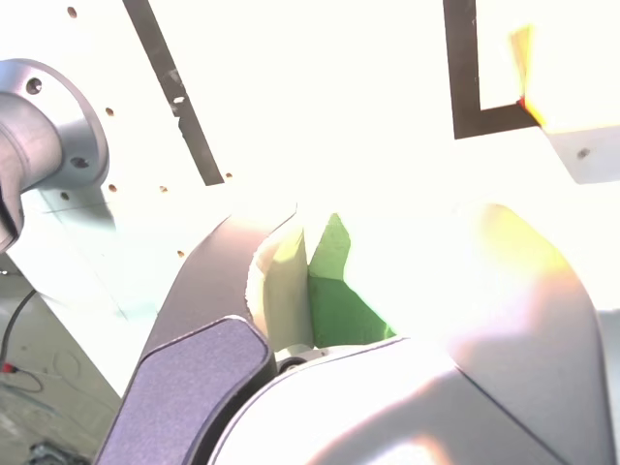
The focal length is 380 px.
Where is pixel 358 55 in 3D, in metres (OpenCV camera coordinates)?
(0.031, -0.107, 0.228)

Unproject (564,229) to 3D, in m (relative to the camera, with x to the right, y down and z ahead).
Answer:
(0.174, -0.003, 0.254)

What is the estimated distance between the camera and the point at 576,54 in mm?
202

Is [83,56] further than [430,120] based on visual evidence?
Yes

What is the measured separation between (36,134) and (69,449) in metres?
3.484

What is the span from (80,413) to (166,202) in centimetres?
282.9

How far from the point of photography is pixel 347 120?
0.823 feet

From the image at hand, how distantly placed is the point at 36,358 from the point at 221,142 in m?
2.592

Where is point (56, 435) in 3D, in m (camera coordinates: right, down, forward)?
(-1.843, 1.489, 2.755)

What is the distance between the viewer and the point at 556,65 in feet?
0.677

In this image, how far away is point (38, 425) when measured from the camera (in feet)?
8.959

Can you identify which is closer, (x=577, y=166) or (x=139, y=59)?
(x=577, y=166)

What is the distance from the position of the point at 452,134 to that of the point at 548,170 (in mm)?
65

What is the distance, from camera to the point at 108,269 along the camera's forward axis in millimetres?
393

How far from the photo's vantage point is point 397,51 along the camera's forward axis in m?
0.222

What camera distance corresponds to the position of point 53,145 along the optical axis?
0.285 metres

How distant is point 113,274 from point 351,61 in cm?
32.1

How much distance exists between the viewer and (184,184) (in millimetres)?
311

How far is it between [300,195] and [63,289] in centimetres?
32.4

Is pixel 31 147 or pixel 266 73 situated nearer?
pixel 266 73

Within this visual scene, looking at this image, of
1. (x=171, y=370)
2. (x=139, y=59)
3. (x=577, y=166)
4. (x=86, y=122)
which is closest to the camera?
(x=171, y=370)

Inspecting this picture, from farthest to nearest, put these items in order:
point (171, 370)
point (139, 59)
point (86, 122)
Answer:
1. point (86, 122)
2. point (139, 59)
3. point (171, 370)

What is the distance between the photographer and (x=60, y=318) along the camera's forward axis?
0.467 m
